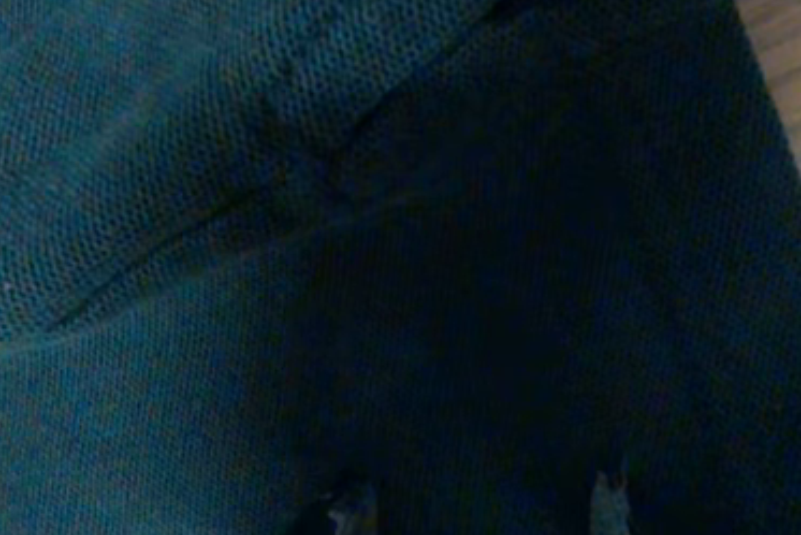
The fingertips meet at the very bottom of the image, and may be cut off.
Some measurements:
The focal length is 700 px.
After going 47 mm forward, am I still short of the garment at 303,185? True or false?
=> False
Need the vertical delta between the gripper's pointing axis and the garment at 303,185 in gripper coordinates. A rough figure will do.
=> Up by 42 mm
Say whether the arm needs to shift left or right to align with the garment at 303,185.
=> Left
